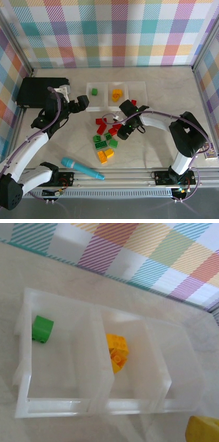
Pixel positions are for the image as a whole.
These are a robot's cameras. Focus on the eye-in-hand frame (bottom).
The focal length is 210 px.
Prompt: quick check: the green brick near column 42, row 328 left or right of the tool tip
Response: left

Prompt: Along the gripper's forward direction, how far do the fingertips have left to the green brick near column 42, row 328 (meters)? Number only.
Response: 0.261

